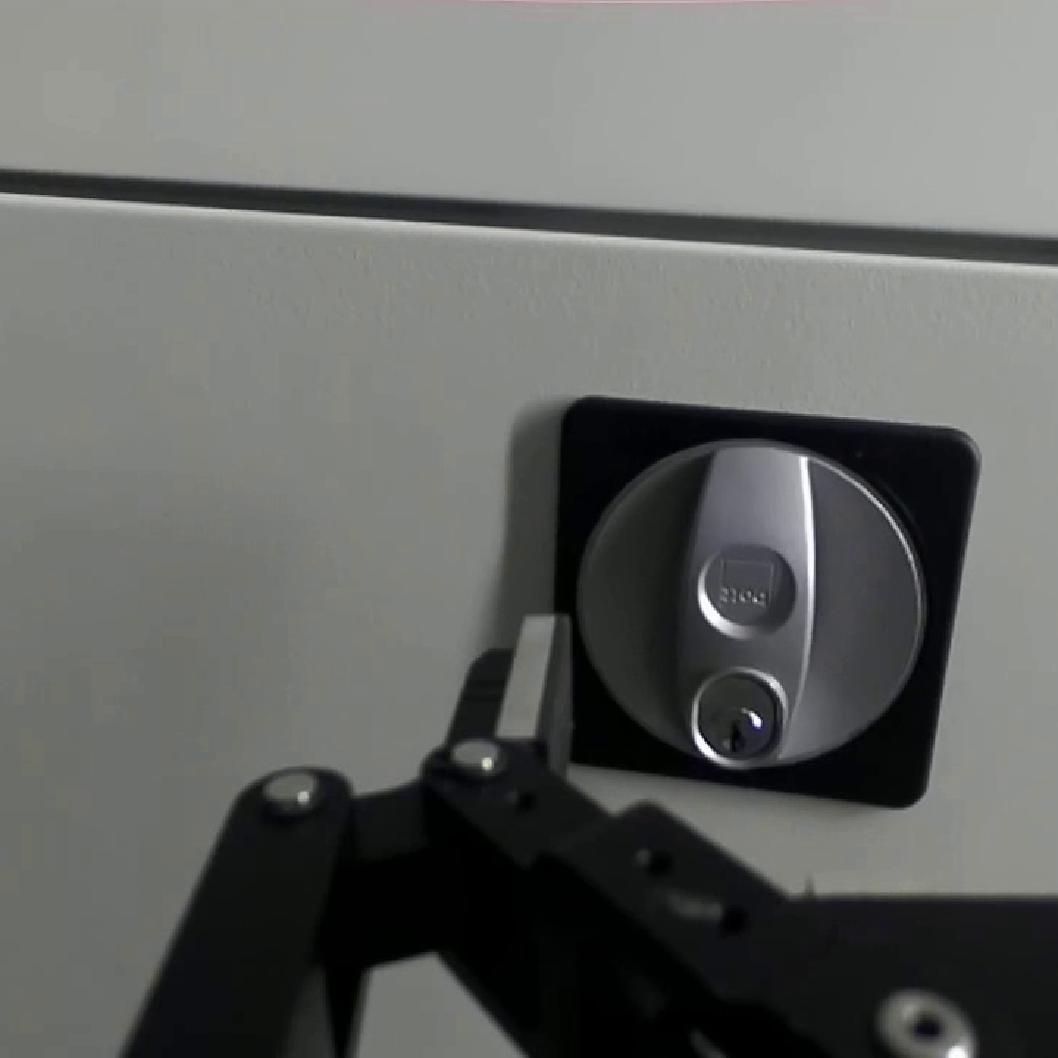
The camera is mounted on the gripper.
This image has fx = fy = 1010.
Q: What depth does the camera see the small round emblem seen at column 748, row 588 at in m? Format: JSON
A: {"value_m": 0.219}
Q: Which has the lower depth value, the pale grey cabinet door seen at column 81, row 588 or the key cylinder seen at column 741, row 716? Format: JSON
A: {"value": "key cylinder"}
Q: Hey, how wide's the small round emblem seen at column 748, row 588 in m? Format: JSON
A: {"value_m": 0.019}
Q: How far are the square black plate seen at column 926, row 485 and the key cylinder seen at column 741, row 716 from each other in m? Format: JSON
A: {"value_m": 0.065}
